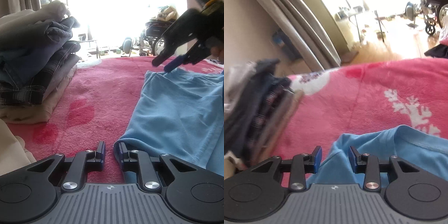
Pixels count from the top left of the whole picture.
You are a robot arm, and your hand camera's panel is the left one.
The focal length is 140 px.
depth excess of pixel (149, 27) over the shirt at (181, 117):
1.365m
deeper of pixel (84, 135) and pixel (175, 141):
pixel (84, 135)
pixel (29, 90) camera depth:
0.173m
range to pixel (221, 171):
0.106m
